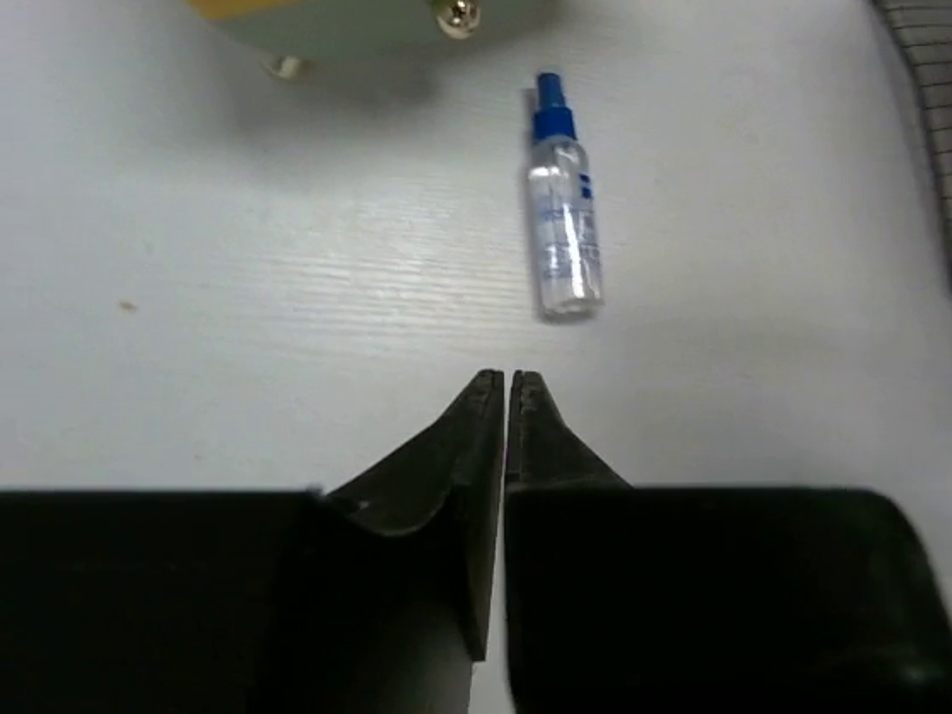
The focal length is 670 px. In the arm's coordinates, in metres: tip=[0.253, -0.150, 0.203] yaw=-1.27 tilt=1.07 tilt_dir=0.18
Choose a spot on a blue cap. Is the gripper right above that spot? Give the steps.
Blue cap: pixel (554, 118)
Spot straight below the gripper: (436, 410)
Error right in the image ≈ 0.055 m
Error up in the image ≈ 0.151 m
Image right, in the arm's axes = (cos(yaw), sin(yaw)) = (cos(-1.27), sin(-1.27)) = (0.296, -0.955)
Image up, in the arm's axes = (-sin(yaw), cos(yaw)) = (0.955, 0.296)
Move = error right * image right + error up * image up = 0.055 * (0.296, -0.955) + 0.151 * (0.955, 0.296) = (0.160, -0.008) m
Target = tip + move = (0.253, -0.150) + (0.160, -0.008) = (0.413, -0.158) m
Length of the move = sqrt(0.160^2 + (-0.008)^2) = 0.160 m
Lined up (within 0.02 m)? 0.160 >= 0.02, so no
